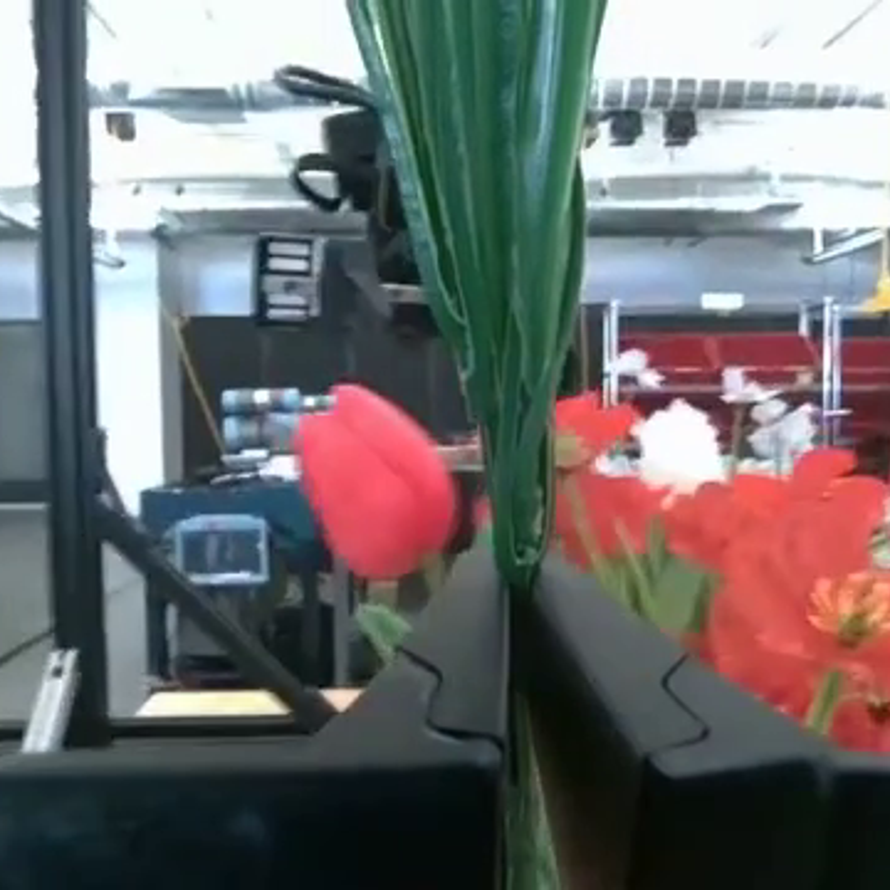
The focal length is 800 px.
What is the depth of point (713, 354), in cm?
454.3
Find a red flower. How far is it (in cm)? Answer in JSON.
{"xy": [374, 473], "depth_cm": 18.2}
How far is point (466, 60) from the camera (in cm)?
9.0
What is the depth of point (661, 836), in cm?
5.7
